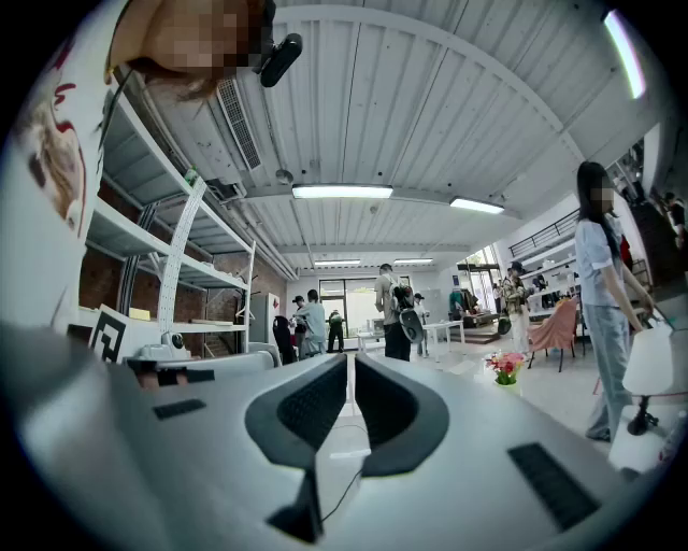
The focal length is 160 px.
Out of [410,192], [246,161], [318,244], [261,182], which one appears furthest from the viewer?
[318,244]

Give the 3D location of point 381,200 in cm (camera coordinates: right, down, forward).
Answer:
(54.8, -125.7, 261.1)

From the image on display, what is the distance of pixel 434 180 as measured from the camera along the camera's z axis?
6.986 ft

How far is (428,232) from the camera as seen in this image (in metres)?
3.74

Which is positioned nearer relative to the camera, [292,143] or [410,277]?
[292,143]

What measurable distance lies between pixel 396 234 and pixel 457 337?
13.057 ft

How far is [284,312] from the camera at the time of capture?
4.89m

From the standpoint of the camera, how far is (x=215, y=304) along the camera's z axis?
1.89m

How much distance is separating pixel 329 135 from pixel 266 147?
76.5cm

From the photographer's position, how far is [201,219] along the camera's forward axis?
41.98 inches

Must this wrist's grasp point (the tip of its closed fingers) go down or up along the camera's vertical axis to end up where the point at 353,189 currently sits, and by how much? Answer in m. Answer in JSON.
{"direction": "up", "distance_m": 1.074}

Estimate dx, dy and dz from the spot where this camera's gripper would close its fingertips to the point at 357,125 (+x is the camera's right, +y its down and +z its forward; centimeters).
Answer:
(9.6, -164.7, 127.1)

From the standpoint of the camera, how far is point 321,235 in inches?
142.16

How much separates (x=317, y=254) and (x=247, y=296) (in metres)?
3.06

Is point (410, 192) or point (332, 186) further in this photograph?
point (410, 192)

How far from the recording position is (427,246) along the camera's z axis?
4376 millimetres

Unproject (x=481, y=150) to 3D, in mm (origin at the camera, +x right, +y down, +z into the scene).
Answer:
(1770, -1664, 1487)

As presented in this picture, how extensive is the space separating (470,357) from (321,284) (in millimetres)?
4469

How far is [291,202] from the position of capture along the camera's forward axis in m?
2.52

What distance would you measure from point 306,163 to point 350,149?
586mm

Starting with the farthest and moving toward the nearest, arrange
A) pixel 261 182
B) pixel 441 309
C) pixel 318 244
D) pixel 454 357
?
pixel 441 309, pixel 318 244, pixel 454 357, pixel 261 182

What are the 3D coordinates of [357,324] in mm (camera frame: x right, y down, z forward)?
(264, 1592, 4988)

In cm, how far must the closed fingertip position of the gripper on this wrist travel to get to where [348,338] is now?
516.6

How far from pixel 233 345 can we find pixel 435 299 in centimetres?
582.3

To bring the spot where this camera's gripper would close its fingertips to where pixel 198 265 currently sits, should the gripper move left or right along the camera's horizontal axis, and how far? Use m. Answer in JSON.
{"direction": "left", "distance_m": 1.104}

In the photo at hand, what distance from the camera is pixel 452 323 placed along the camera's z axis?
10.493 ft

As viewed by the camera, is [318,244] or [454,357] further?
[318,244]
